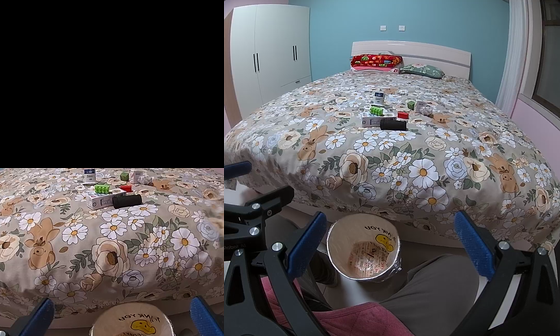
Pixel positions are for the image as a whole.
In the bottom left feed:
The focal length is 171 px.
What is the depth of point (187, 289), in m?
0.478
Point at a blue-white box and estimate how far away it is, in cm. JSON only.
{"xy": [89, 174], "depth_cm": 61.4}
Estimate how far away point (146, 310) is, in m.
0.553
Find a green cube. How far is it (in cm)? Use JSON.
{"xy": [124, 175], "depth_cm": 68.2}
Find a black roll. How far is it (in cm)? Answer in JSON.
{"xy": [127, 201], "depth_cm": 48.5}
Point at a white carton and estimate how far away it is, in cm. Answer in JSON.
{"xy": [104, 200], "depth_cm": 48.3}
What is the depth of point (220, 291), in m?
0.511
